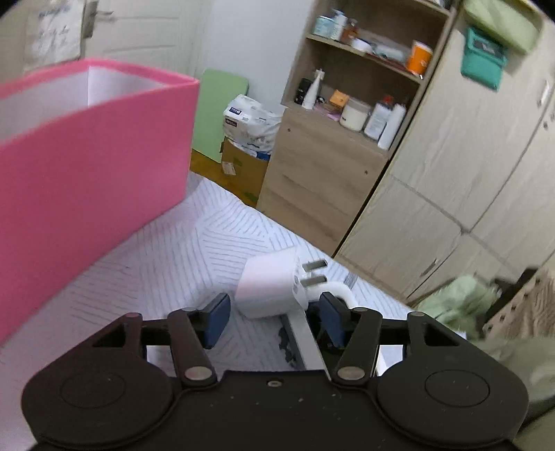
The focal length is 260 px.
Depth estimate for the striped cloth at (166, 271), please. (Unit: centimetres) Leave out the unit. 17.2
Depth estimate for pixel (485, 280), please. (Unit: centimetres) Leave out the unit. 76.5
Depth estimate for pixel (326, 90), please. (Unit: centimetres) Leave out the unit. 99.7
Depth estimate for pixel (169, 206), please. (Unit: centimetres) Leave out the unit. 20.6
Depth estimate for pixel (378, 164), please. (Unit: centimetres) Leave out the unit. 86.7
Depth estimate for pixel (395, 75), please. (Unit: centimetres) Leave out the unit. 84.1
